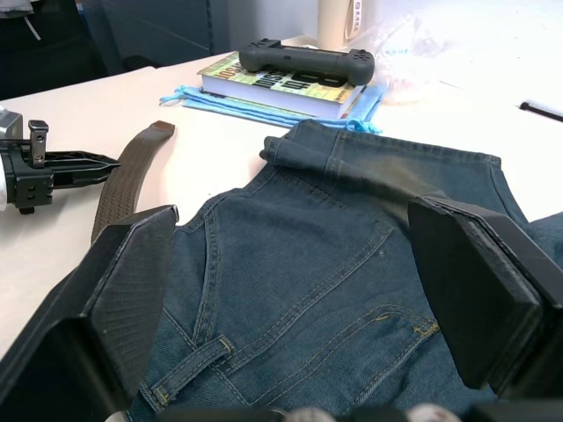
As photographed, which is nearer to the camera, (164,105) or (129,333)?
(129,333)

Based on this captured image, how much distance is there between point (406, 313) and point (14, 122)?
386 mm

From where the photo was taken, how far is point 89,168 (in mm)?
337

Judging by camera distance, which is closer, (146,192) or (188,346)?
(188,346)

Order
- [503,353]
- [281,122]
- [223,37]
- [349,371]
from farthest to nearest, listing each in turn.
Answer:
[223,37], [281,122], [349,371], [503,353]

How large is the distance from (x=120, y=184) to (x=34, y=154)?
0.242ft

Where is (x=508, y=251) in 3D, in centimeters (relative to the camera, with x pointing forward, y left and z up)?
(6.4, -4.3, -0.8)

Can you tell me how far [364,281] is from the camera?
0.268 metres

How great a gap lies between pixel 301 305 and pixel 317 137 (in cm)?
24.3

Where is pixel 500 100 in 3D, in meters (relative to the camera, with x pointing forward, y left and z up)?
(0.535, -0.348, 0.167)

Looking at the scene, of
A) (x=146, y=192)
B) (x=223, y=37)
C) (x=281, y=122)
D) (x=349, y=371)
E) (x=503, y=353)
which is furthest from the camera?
(x=223, y=37)

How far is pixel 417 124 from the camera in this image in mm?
474

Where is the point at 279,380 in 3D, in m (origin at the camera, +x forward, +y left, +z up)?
(0.213, 0.000, -0.107)

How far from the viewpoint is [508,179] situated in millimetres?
374

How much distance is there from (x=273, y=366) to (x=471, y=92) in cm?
55.0

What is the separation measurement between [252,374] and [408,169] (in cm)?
27.4

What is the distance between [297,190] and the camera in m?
0.350

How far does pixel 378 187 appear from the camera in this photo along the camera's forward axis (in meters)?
0.341

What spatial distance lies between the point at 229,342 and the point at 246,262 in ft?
0.235

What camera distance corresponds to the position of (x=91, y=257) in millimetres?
68

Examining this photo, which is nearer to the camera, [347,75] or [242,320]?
[242,320]

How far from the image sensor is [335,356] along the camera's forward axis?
22.3 cm

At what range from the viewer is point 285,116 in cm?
48.9
